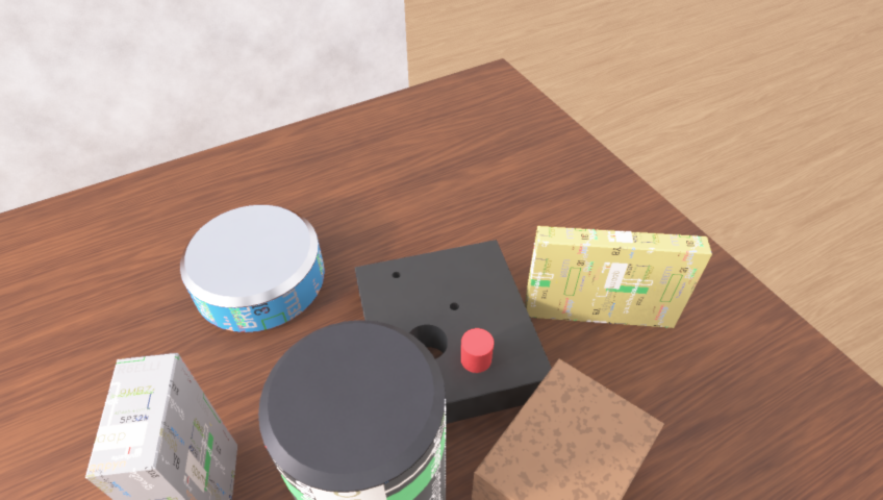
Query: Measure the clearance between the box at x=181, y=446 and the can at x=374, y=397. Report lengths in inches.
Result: 1.6 in
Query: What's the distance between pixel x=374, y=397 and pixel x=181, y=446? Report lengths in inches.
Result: 3.8 in
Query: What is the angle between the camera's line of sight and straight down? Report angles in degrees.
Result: 41 degrees
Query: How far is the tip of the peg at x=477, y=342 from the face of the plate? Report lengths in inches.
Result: 0.7 in
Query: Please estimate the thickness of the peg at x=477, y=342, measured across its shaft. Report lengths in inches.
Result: 0.7 in
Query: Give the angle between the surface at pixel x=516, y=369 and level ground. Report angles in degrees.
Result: 0 degrees
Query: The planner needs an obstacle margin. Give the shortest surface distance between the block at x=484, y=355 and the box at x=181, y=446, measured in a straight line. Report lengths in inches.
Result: 3.2 in
